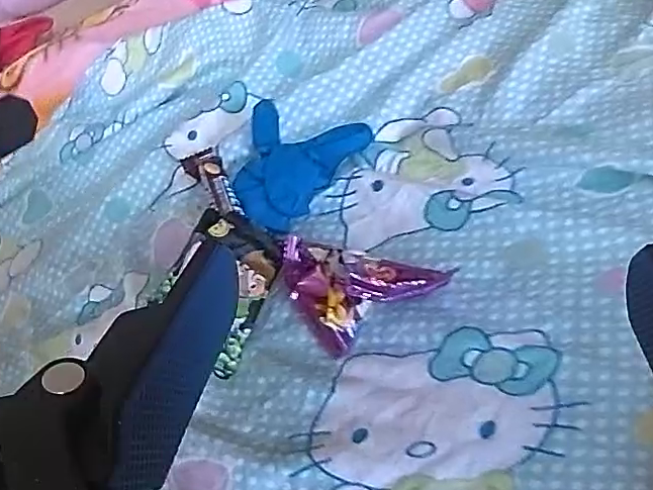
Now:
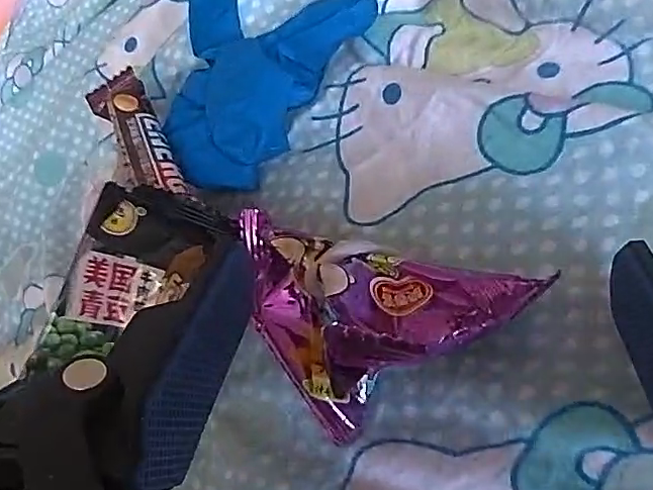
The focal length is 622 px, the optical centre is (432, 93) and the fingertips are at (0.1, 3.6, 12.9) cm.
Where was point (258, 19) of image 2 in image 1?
[289, 133]
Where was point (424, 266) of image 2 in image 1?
[393, 263]
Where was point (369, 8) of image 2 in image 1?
[367, 136]
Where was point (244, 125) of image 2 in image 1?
[288, 191]
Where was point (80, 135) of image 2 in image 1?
[144, 191]
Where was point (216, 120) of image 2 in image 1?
[271, 186]
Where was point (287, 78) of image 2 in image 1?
[315, 169]
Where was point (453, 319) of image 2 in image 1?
[405, 288]
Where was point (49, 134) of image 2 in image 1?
[113, 187]
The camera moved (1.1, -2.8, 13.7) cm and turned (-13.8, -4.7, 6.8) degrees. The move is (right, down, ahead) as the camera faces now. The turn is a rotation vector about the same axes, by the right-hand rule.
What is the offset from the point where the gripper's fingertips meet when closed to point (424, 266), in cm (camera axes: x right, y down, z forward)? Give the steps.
Match in image 1: (393, 263)
Lens distortion: small
Without the rotation = (393, 263) rotated by (13.8, 4.7, -6.8) degrees = (456, 110)
Shift in y = 110 - 266 = -156 px
Pixels from centre = 110 - 93 = 17 px
Depth = (focal length · move down - pixels from centre · move ahead) / shift = (622 · (-2.8) - 17 · 13.7) / (-156) = (-1741.6 - 232.9) / (-156) = -1974.5 / (-156) = 12.7 cm
Right of the camera = (x - centre x) · depth / focal length = (424 - 432) · 12.7 / 622 = -0.2 cm
Down from the camera = (y - centre y) · depth / focal length = (266 - 93) · 12.7 / 622 = 3.5 cm
From the fingertips = (right, down, depth) - fingertips = (-0.2, 3.5, 12.7) - (0.1, 3.6, 12.9) = (-0.3, -0.1, -0.2) cm
Between the fingers? yes
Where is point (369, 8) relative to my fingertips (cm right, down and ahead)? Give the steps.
Match in image 1: (367, 136)
Lens distortion: small
Without the rotation = (367, 136) rotated by (13.8, 4.7, -6.8) degrees = (415, -10)
Shift in x = 415 - 369 = 46 px
Pixels from centre = 415 - 432 = -17 px
Depth = (focal length · move right - pixels from centre · move ahead) / shift = (622 · 1.1 - (-17) · 13.7) / 46 = (684.2 - (-232.9)) / 46 = 917.1 / 46 = 19.9 cm
Right of the camera = (x - centre x) · depth / focal length = (369 - 432) · 19.9 / 622 = -2.0 cm
Down from the camera = (y - centre y) · depth / focal length = (8 - 93) · 19.9 / 622 = -2.7 cm
From the fingertips = (right, down, depth) - fingertips = (-2.0, -2.7, 19.9) - (0.1, 3.6, 12.9) = (-2.1, -6.3, 7.0) cm
Between the fingers? no
